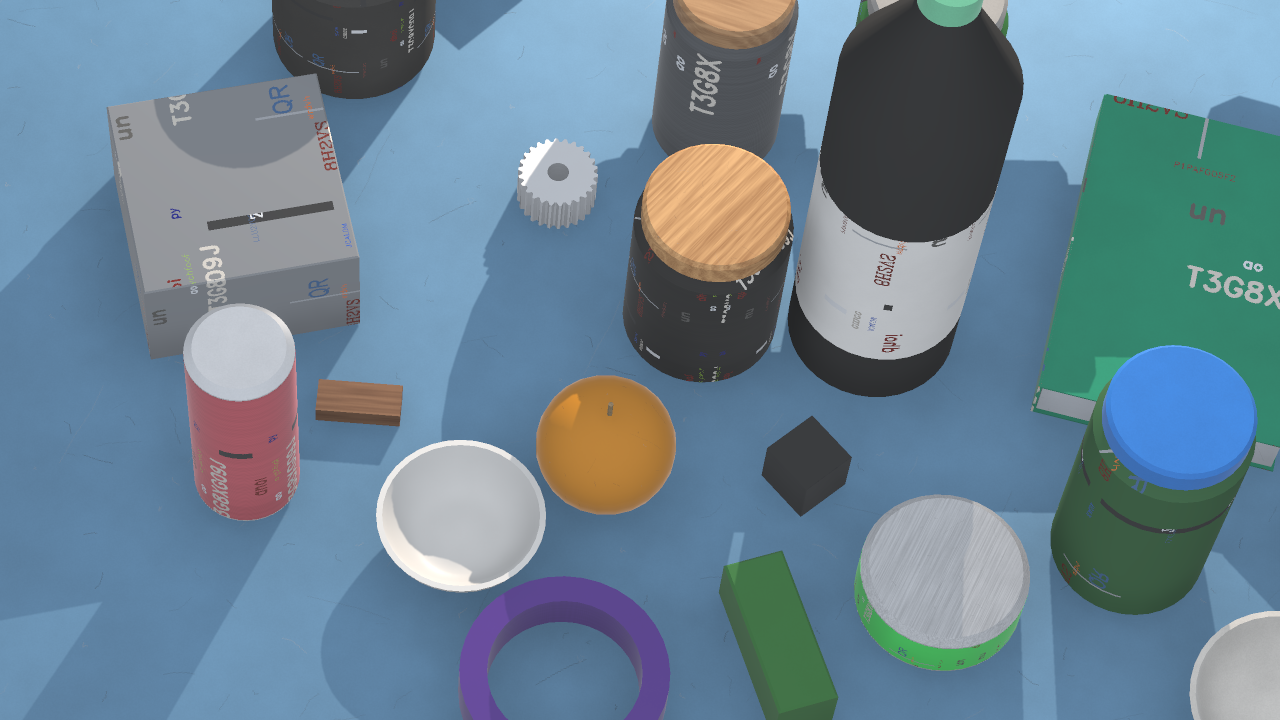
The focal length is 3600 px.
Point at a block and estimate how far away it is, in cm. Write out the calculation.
Pixel: (806, 466)
Opposite edges: (778, 492), (834, 439)
Size in pixels = √((834 - 778)² + (492 - 439)²) = 77 px
Actual size ≈ 4.0 cm
Depth = focal length × actual size / size in pixels = 3600 × 4.0 / 77 = 187.0 cm
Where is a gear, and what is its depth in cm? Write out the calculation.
Pixel: (557, 183)
Opposite edges: (552, 225), (561, 142)
Size in pixels = √((561 - 552)² + (225 - 142)²) = 83 px
Actual size ≈ 4.4 cm
Depth = focal length × actual size / size in pixels = 3600 × 4.4 / 83 = 190.8 cm
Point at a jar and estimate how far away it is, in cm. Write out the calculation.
Pixel: (1154, 479)
Opposite edges: (1079, 450), (1228, 509)
Size in pixels = √((1228 - 1079)² + (509 - 450)²) = 160 px
Actual size ≈ 7.7 cm
Depth = focal length × actual size / size in pixels = 3600 × 7.7 / 160 = 173.2 cm
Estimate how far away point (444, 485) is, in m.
1.821
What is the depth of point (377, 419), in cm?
184.0
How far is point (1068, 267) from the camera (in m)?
1.887
